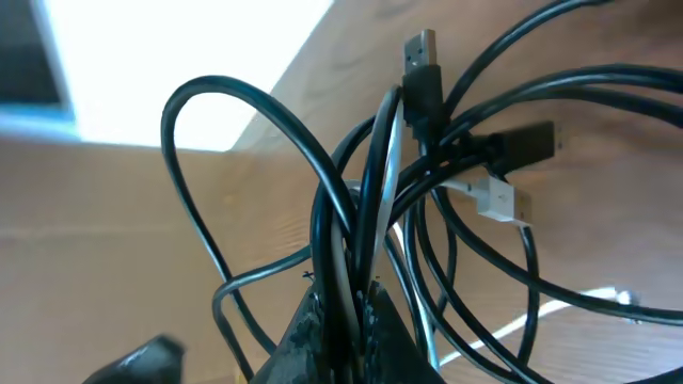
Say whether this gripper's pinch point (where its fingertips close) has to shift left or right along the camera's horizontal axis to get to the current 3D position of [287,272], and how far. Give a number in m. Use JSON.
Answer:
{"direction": "left", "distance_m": 0.092}

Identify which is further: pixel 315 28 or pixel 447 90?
pixel 315 28

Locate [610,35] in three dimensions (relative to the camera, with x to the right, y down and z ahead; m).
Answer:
(0.170, -0.096, 0.214)

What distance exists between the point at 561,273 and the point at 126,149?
97.1cm

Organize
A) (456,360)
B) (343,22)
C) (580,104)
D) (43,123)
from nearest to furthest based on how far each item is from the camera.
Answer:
(580,104) → (456,360) → (343,22) → (43,123)

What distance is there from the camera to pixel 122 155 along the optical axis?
34.66 inches

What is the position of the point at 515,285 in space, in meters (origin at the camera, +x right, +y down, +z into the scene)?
(0.136, 0.073, 0.263)

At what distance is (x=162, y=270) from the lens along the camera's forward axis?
0.857 meters

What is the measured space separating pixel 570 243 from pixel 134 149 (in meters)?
0.968

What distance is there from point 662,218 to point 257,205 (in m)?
0.694

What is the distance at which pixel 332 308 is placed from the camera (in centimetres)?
8.3

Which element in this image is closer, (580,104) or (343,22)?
(580,104)

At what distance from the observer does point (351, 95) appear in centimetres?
46.6

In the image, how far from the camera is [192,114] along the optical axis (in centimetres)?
80.7

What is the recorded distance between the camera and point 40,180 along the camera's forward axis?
0.781m

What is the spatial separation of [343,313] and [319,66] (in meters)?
0.514

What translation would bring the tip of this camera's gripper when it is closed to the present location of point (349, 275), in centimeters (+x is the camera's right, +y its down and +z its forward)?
(0.3, -1.2, -0.3)

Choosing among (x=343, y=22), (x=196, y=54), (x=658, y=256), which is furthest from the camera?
(x=196, y=54)

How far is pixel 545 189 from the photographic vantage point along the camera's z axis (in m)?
0.246

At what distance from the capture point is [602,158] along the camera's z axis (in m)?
0.217

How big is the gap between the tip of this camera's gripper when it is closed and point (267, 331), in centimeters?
68.8

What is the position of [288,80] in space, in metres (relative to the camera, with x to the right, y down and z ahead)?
(-0.093, -0.205, 0.648)

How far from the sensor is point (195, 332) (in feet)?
2.829

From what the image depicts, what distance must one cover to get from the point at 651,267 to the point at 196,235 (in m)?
0.917

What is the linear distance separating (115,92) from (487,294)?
2.471 feet

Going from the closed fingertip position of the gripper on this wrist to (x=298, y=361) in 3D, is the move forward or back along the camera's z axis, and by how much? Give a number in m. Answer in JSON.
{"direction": "back", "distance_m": 0.032}

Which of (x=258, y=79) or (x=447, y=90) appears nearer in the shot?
(x=447, y=90)
